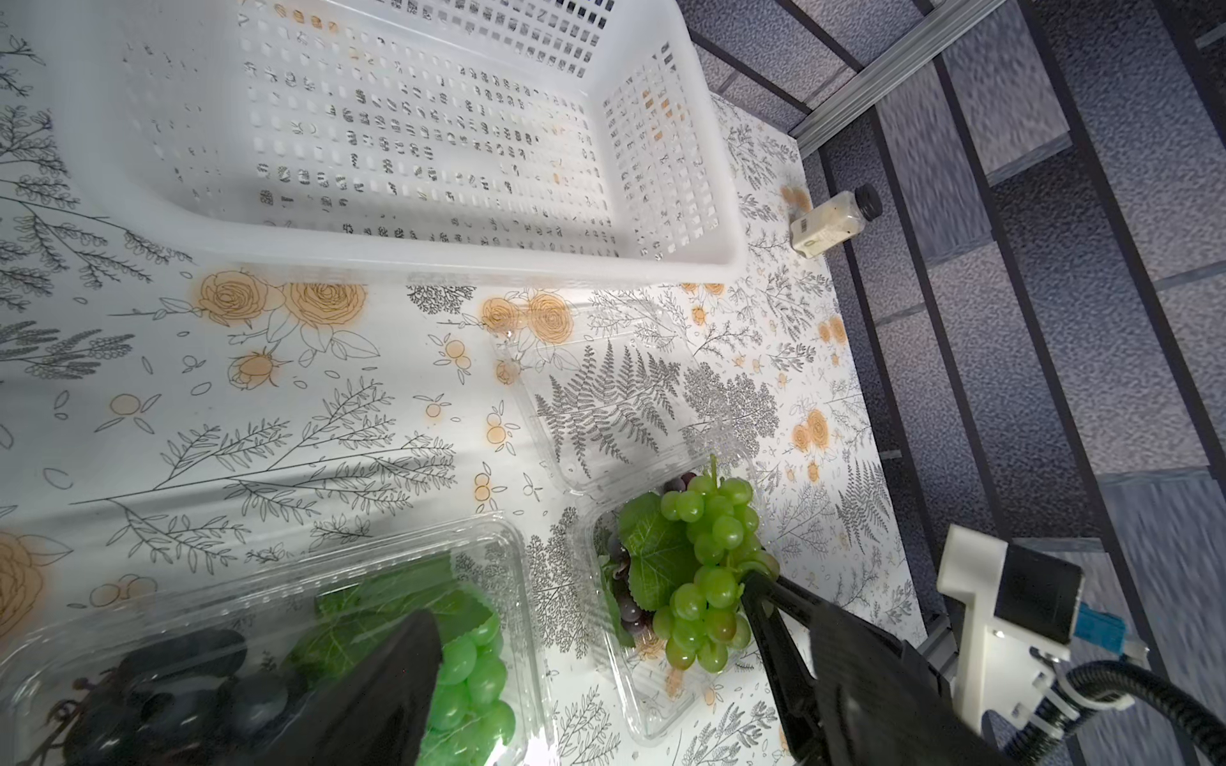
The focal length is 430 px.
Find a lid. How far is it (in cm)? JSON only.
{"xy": [597, 360], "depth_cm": 35.9}
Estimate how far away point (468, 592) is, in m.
0.209
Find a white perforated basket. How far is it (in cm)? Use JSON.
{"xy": [491, 134], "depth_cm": 34.6}
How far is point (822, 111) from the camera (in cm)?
70.3
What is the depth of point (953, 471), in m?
0.590
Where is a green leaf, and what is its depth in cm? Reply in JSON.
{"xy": [653, 538], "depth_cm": 27.8}
